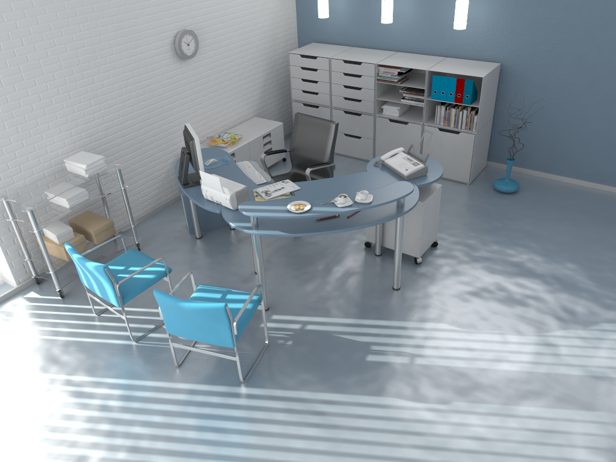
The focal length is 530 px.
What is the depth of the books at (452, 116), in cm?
552.8
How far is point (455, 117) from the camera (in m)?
5.479
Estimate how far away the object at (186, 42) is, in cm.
521.1
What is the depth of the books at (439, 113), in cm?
559.3
